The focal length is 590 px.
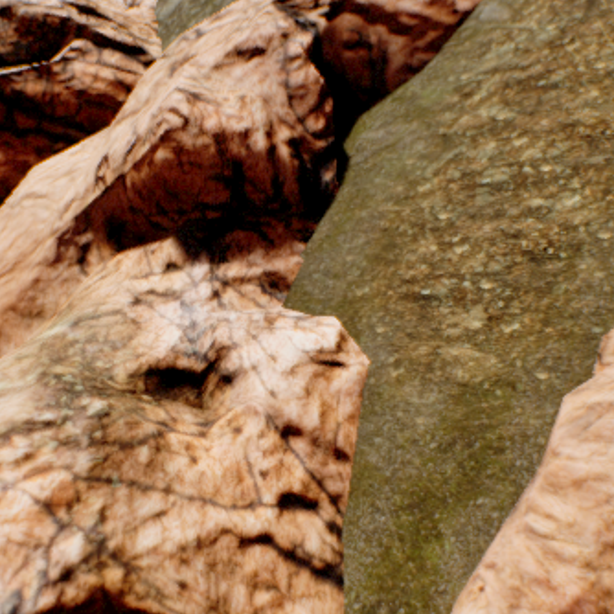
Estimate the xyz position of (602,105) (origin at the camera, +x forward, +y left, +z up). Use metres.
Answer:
(13.46, -6.01, 4.13)

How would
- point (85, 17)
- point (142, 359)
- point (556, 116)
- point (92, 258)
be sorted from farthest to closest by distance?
point (85, 17) > point (92, 258) > point (556, 116) > point (142, 359)

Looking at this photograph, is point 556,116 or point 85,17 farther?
point 85,17

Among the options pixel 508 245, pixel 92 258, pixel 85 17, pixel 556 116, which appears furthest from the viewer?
pixel 85 17

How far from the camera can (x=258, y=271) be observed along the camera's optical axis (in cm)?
1394

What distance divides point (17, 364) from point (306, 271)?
6.72 m

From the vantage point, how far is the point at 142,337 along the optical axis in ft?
39.8

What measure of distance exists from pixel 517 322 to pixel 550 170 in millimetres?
3677

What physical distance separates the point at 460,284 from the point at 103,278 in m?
8.44

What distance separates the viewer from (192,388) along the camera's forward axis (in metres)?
12.0

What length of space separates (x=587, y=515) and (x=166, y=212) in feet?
37.3

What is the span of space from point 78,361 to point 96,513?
3885 mm

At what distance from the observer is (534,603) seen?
7146 mm

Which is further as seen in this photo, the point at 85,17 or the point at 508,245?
the point at 85,17

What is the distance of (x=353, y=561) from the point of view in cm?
1004

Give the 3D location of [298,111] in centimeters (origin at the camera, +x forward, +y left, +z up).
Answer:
(1552, 31, 498)

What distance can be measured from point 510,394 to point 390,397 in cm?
207

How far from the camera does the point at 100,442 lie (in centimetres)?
898

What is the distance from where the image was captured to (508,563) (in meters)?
7.50

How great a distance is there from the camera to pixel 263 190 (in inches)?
580

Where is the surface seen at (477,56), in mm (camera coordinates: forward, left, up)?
(16345, -4252, 6426)

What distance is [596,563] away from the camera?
6.98 m

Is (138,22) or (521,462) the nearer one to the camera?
(521,462)
